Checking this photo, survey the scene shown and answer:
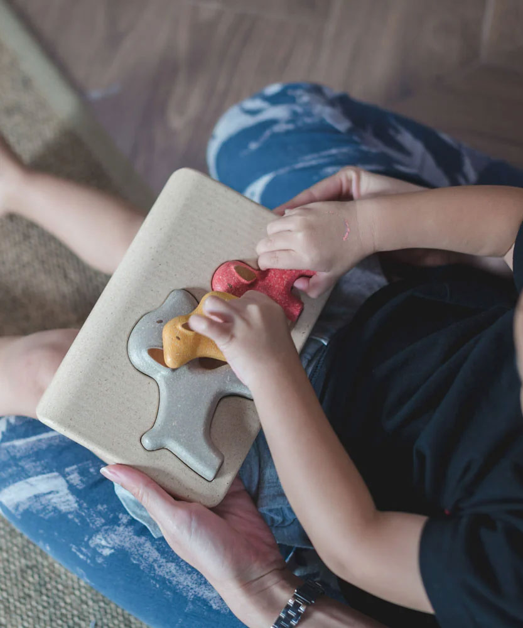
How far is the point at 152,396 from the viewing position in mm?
485

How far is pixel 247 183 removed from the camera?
712mm

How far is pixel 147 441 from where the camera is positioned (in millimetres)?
472

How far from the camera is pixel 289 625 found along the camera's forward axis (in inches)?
19.1

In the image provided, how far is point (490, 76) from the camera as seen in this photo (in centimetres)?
103

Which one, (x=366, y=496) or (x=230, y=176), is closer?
(x=366, y=496)

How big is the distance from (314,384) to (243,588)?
7.5 inches

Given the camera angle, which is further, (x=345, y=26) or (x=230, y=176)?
(x=345, y=26)

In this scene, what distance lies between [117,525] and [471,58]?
0.99 m

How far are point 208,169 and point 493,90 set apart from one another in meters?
0.53

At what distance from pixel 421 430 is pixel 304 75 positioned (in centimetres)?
75

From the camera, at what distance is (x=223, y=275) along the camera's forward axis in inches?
20.2

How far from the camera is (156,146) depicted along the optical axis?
0.96m

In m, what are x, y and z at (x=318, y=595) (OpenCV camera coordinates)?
(0.05, 0.25, 0.51)

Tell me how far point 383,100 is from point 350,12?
0.64 ft

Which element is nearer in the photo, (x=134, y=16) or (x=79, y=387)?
(x=79, y=387)

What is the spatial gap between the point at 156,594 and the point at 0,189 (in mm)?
511

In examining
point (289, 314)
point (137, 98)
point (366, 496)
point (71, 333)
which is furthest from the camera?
point (137, 98)

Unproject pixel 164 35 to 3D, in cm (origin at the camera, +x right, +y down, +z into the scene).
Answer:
(-17, -49, 101)

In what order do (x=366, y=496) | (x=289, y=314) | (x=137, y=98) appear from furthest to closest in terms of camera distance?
(x=137, y=98) > (x=289, y=314) > (x=366, y=496)

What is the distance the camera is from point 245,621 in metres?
0.50

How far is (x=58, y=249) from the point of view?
2.80 feet

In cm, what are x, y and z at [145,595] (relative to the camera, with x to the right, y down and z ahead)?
(-11, 27, 55)
